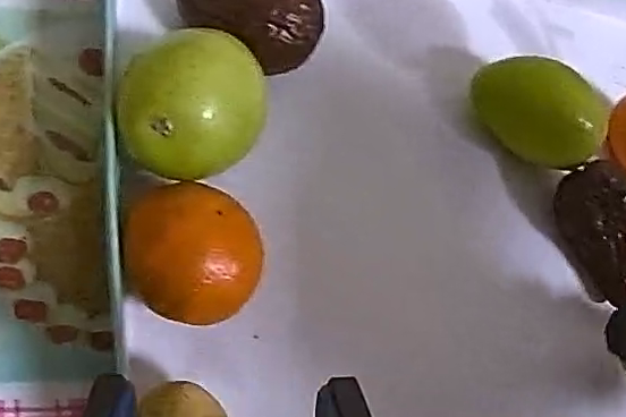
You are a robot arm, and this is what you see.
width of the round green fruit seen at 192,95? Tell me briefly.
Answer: Somewhere near 1.5 inches.
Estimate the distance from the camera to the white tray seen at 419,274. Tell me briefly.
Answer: About 8.5 inches from the camera.
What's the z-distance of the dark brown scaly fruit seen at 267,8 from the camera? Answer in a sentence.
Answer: The camera is 7.8 inches from the dark brown scaly fruit seen at 267,8.
